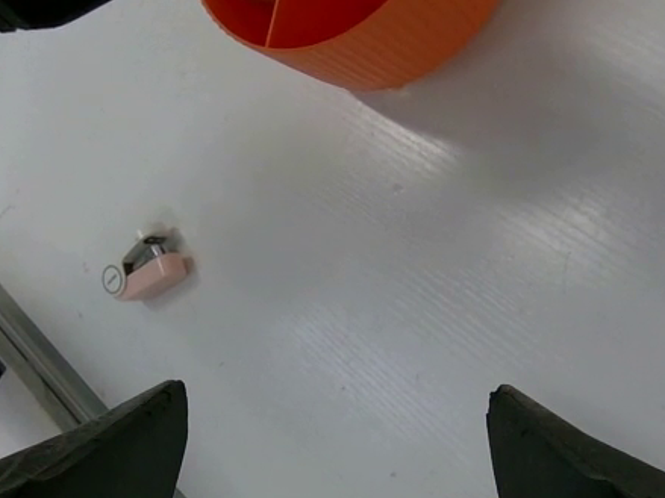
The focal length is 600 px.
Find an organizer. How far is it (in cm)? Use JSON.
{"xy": [361, 24], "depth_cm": 24.5}
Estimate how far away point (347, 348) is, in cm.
36.7
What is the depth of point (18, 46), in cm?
52.0
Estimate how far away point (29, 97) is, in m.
0.515
